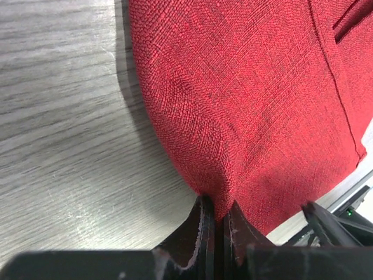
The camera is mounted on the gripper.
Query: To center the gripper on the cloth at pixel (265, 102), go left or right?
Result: right
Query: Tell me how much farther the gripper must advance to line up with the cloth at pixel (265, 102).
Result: 4.4 centimetres
